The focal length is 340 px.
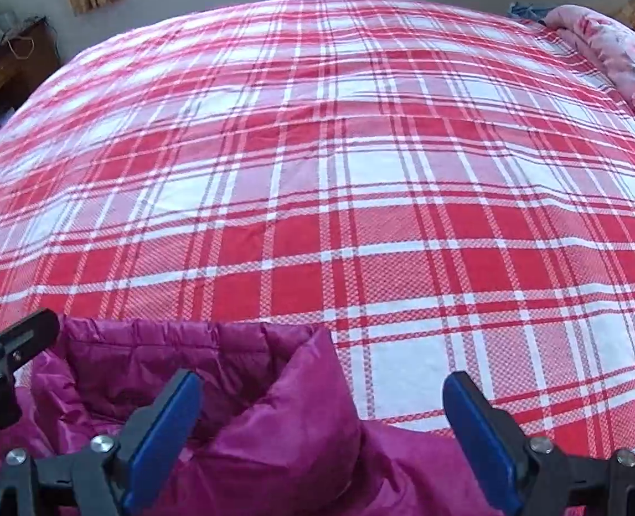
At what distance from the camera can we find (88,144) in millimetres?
348

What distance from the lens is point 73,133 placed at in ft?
1.24

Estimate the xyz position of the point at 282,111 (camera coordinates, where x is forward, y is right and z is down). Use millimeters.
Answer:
(337, -37, -157)

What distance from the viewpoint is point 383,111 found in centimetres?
32.5

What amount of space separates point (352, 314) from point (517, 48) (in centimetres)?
67.3

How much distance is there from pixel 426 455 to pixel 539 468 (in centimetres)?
8.1

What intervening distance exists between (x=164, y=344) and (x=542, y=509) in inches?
6.20

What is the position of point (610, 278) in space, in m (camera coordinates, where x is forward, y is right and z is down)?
(0.200, 0.239, 0.011)

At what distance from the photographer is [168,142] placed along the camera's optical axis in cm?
32.2

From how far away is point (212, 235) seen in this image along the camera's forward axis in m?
0.24

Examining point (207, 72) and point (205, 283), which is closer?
point (205, 283)

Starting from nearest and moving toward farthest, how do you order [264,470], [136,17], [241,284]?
[264,470]
[241,284]
[136,17]

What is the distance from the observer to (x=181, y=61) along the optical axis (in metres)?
0.48

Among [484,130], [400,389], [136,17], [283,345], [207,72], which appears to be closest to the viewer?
[283,345]

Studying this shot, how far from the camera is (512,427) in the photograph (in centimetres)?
7.4

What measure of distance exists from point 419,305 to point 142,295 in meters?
0.19

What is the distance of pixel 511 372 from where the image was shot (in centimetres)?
16.8

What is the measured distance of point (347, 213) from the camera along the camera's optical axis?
0.24m

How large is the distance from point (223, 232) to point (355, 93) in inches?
9.07

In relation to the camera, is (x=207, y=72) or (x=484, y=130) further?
(x=207, y=72)

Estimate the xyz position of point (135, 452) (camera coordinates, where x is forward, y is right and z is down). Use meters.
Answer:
(0.065, -0.045, 0.047)

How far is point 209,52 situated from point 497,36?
0.58 metres

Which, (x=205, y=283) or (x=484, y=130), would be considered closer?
(x=205, y=283)
